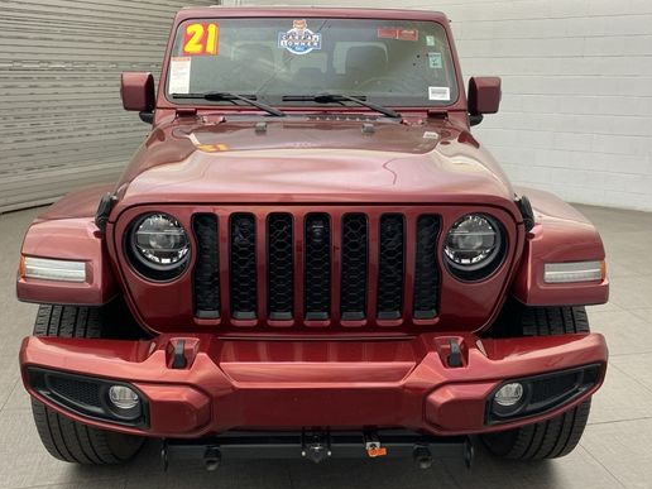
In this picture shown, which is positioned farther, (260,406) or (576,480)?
(576,480)

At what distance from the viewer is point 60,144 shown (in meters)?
8.30

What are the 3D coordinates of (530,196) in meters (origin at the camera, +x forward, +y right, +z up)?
(2.69, 0.82, 0.19)

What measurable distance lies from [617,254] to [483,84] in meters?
3.51

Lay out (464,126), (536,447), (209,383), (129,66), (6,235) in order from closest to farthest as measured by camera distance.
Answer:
(209,383) → (536,447) → (464,126) → (6,235) → (129,66)

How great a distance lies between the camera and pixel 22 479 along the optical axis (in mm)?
2589

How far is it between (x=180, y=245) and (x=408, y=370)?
0.78 metres

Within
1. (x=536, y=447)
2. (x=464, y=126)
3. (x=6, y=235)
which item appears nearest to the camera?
(x=536, y=447)

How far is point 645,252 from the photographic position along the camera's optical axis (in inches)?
245

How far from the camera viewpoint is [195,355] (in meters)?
1.92

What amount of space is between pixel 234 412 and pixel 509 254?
3.16 ft

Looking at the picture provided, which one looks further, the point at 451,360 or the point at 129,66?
the point at 129,66

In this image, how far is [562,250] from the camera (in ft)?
7.00

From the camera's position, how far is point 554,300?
209 centimetres

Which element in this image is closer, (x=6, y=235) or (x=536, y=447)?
(x=536, y=447)

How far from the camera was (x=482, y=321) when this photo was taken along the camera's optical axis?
2138 millimetres

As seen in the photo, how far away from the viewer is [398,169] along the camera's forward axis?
2121 millimetres

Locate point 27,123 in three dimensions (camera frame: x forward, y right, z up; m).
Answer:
(7.85, -3.53, 1.43)

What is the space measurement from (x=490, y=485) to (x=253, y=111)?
190 centimetres

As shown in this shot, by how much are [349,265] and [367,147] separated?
1.68 ft

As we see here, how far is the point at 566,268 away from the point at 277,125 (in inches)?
50.6

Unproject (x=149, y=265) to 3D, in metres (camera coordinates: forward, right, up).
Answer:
(2.04, -0.54, -0.07)

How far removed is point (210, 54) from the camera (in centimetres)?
326
